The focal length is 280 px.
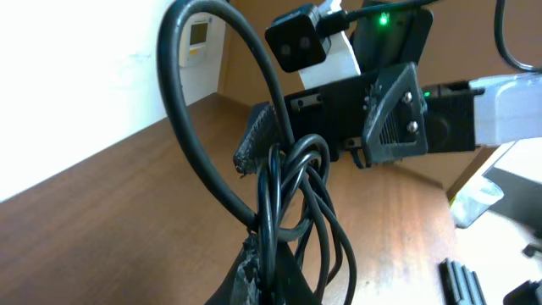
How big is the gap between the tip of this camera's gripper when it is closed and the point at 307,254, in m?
0.432

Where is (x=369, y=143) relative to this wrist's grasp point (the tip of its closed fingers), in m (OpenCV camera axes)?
(0.055, -0.039, 0.056)

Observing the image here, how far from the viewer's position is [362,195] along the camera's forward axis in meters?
0.680

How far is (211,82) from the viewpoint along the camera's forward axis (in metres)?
0.924

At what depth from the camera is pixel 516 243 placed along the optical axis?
205.1 cm

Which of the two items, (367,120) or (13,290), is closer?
(367,120)

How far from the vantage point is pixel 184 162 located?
2.056 ft

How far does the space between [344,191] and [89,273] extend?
53.0cm

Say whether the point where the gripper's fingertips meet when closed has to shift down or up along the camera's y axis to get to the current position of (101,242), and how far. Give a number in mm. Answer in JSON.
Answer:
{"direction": "down", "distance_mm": 105}

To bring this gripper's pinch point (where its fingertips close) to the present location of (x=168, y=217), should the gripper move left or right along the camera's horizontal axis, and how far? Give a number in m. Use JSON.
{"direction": "left", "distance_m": 0.183}

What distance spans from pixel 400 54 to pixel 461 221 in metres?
2.180

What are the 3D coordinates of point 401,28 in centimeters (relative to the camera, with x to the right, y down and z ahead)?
(11.9, -11.3, 24.8)

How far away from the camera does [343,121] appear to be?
0.232 m

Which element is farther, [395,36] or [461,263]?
[461,263]

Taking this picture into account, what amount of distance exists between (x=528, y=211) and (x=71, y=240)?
2.956 m

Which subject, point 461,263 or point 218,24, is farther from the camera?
point 218,24

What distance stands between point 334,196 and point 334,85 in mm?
469

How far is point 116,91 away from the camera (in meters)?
0.570

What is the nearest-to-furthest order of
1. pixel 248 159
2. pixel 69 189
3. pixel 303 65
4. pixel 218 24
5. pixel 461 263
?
1. pixel 248 159
2. pixel 303 65
3. pixel 69 189
4. pixel 461 263
5. pixel 218 24

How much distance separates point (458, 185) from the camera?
30.88 inches

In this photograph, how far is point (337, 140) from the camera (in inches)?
9.48

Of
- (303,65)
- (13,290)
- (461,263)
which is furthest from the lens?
(461,263)

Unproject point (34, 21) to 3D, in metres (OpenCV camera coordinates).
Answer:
(-0.339, -0.187, 0.389)

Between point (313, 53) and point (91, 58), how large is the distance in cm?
45.9

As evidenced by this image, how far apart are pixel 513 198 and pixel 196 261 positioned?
269.4cm

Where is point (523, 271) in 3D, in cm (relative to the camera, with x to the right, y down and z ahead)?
(169.2, 79.5, 183.0)

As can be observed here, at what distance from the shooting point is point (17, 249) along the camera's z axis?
385mm
